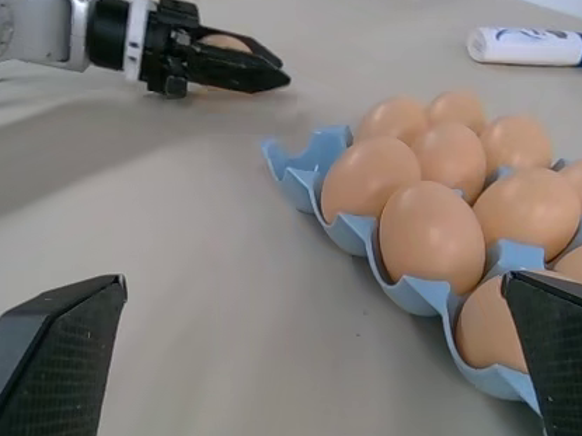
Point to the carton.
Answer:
[300,167]

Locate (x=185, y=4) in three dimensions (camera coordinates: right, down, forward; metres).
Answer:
(-0.076, -0.154, 0.407)

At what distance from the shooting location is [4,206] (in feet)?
0.98

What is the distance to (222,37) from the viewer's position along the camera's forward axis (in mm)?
410

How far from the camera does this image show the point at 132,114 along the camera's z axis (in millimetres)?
407

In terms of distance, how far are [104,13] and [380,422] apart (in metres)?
0.32

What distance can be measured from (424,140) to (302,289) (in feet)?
0.33

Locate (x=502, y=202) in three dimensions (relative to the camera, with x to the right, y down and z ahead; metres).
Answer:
(0.093, -0.007, 0.243)

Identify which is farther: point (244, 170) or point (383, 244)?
point (244, 170)

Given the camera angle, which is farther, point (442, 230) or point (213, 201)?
point (213, 201)

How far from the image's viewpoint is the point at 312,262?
0.27 meters

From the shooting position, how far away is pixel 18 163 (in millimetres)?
339

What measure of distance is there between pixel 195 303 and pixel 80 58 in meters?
0.23

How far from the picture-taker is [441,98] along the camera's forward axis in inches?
13.47

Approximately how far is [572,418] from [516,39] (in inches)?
21.71

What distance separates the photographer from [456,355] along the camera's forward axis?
0.20 metres

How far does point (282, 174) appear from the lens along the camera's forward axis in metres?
0.30

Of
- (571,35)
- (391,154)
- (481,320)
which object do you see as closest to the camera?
(481,320)
